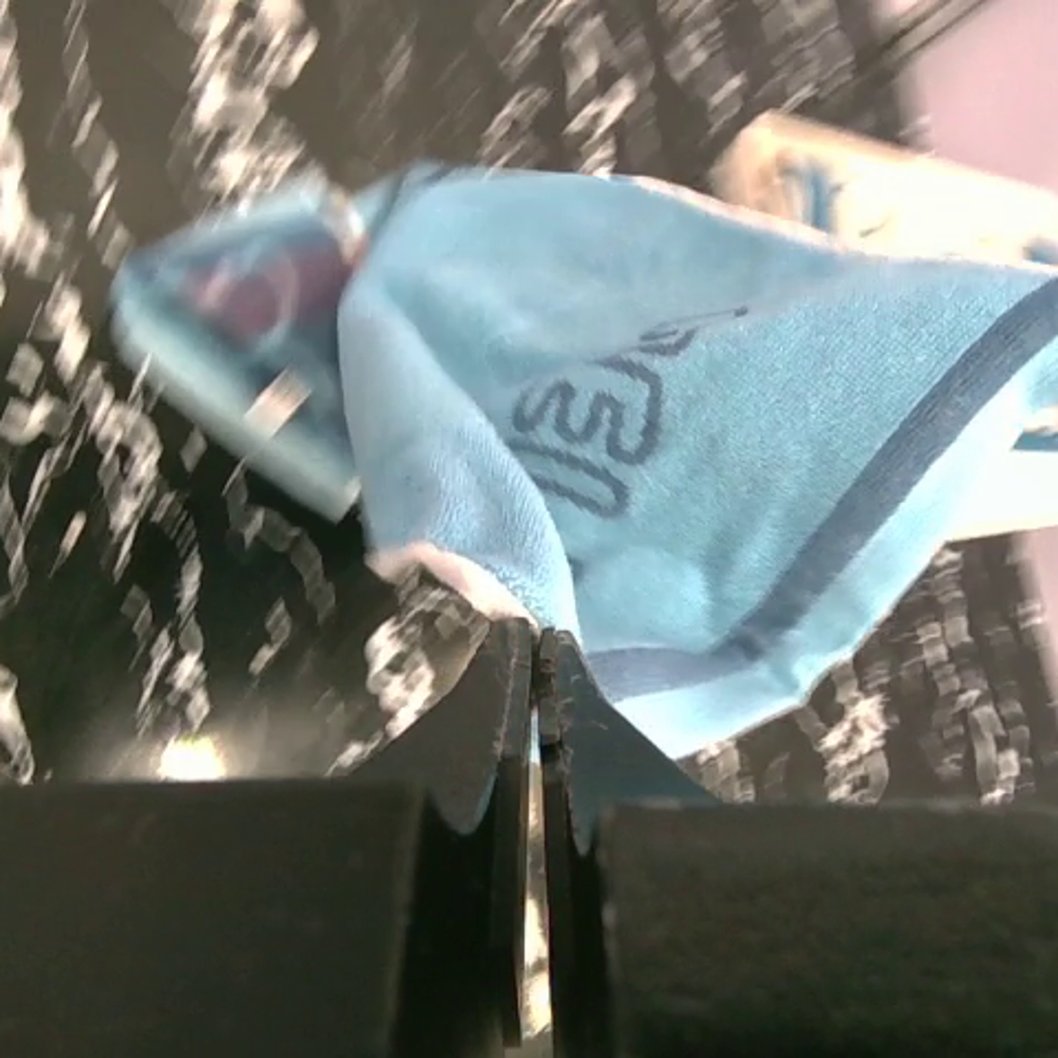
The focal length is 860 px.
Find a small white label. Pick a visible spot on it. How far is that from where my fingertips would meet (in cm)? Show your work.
Where the fingertips would meet: at (539, 648), depth ≈ 14.9 cm
Small white label: at (278, 402), depth ≈ 37.4 cm
Ahead = object depth − fingertip depth = 37.4 − 14.9 = 22.5 cm
Right of the fingertips ≈ -11.6 cm
Down from the fingertips ≈ -7.8 cm
Straight-line distance = √(ahead² + right² + down²) = √(22.5² + (-11.6)² + (-7.8)²) = 26.5 cm
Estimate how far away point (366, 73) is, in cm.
45.8
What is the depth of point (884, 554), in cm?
20.8
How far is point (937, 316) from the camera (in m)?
0.207
